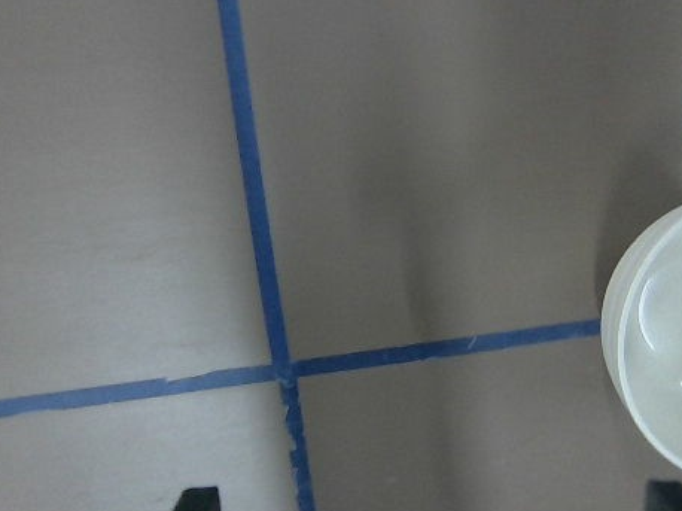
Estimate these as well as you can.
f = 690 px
<question>what depth is point (x=85, y=133) at
Report lengths in inches. Return JSON.</question>
<answer>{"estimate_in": 13.8}</answer>
<question>what depth is point (x=231, y=116) at
Report lengths in inches. Return JSON.</question>
<answer>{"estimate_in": 13.9}</answer>
<question>what depth is point (x=94, y=84) at
Report lengths in inches. Return JSON.</question>
<answer>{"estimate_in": 13.7}</answer>
<question>what depth is point (x=137, y=52) at
Report lengths in inches. Return JSON.</question>
<answer>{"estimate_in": 13.6}</answer>
<question>what depth is point (x=218, y=54) at
Report lengths in inches. Return JSON.</question>
<answer>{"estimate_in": 13.7}</answer>
<question>what depth is point (x=142, y=110) at
Report lengths in inches. Return JSON.</question>
<answer>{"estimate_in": 13.8}</answer>
<question>So how far is point (x=218, y=54) from point (x=142, y=110), in inches? Return JSON.</question>
<answer>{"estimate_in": 1.9}</answer>
<question>So how far away from us is point (x=276, y=374) in this picture, in inches? Return JSON.</question>
<answer>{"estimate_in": 14.8}</answer>
